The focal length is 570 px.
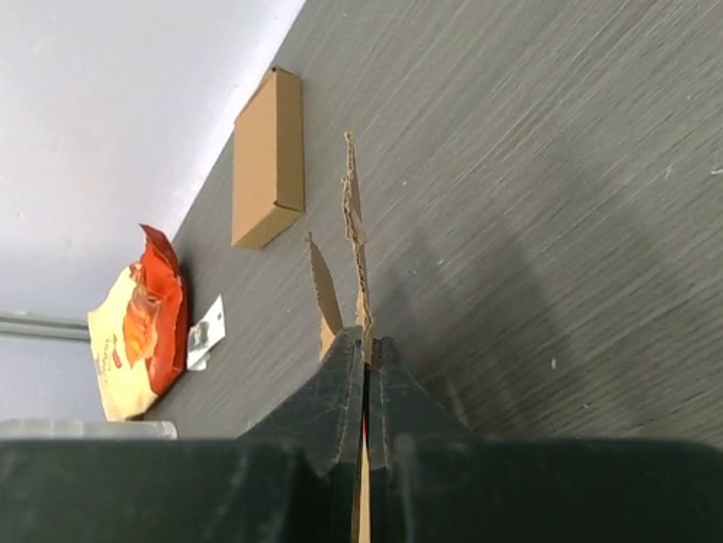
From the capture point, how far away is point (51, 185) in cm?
66.6

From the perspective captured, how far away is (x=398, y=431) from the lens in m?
0.08

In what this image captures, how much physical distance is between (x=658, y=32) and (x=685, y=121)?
0.132 feet

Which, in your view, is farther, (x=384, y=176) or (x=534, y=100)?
(x=384, y=176)

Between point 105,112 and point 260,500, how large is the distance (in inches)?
25.53

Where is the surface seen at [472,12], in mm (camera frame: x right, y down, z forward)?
(62, -145, 317)

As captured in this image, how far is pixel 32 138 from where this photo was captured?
0.61 meters

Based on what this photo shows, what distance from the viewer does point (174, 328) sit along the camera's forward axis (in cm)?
61.2

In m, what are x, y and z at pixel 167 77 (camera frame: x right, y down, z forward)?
(-0.196, -0.196, 0.580)

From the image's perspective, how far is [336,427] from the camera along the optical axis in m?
0.09

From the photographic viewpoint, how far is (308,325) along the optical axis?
0.41 m

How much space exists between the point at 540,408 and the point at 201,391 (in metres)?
0.42

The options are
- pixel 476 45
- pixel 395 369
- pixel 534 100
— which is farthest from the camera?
pixel 476 45

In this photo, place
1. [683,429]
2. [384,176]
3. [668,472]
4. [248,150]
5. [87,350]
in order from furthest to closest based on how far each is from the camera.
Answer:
[87,350]
[248,150]
[384,176]
[683,429]
[668,472]

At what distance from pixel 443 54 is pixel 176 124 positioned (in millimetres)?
389

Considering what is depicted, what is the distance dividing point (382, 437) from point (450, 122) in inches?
10.32

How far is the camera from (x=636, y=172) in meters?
0.21

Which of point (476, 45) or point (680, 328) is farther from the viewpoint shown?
point (476, 45)

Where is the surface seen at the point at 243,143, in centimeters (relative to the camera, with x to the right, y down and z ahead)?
(-10.4, -11.4, 50.8)

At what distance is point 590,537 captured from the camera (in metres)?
0.03

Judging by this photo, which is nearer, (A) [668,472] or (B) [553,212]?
(A) [668,472]

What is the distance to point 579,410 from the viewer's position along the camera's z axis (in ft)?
0.72

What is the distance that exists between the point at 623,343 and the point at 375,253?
177 millimetres
